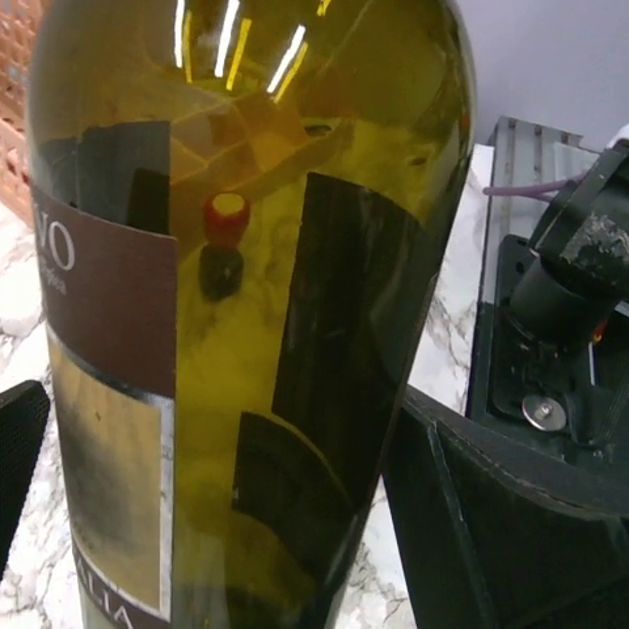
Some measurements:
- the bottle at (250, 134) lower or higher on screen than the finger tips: Higher.
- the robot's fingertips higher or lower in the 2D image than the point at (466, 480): Higher.
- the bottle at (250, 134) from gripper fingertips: 0.09m.
